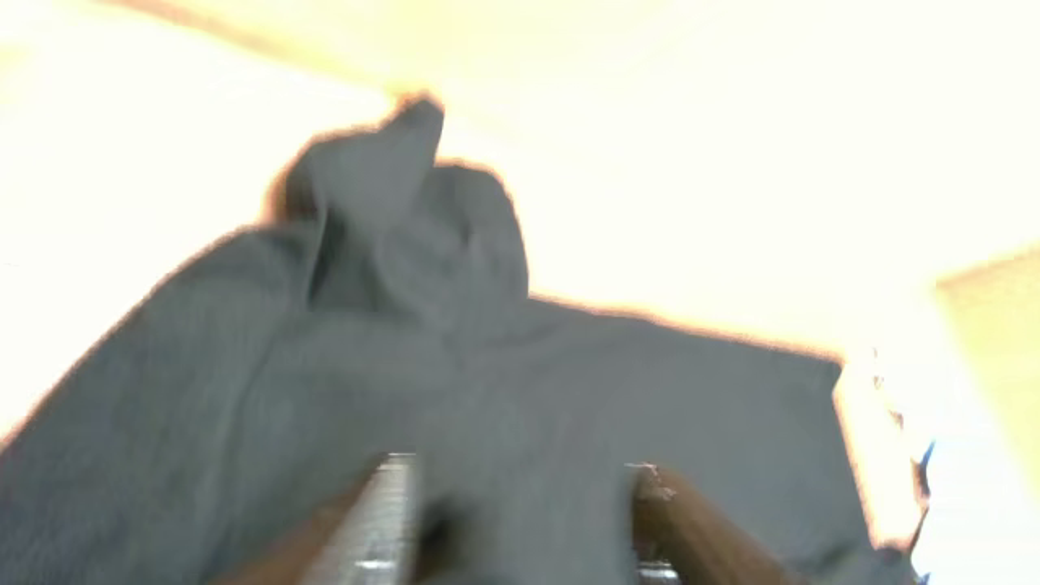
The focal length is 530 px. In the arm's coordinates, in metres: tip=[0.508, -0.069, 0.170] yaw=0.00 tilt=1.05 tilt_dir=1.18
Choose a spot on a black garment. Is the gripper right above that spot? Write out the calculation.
Black garment: at (348, 340)
Going straight down, the gripper lands at: (291, 525)
Gap right in the picture ≈ 0.011 m
Gap up in the picture ≈ 0.089 m
Picture right, in the arm's axes = (cos(yaw), sin(yaw)) = (cos(0.00), sin(0.00)) = (1.000, 0.000)
Picture up, in the arm's axes = (-sin(yaw), cos(yaw)) = (0.000, 1.000)
Move = gap right × picture right + gap up × picture up = 0.011 × (1.000, 0.000) + 0.089 × (0.000, 1.000) = (0.011, 0.089) m
New position = tip + move = (0.508, -0.069) + (0.011, 0.089) = (0.519, 0.020) m
Distance to move = √(0.011² + 0.089²) = 0.090 m
Lined up (within 0.02 m)? 0.090 ≥ 0.02, so no
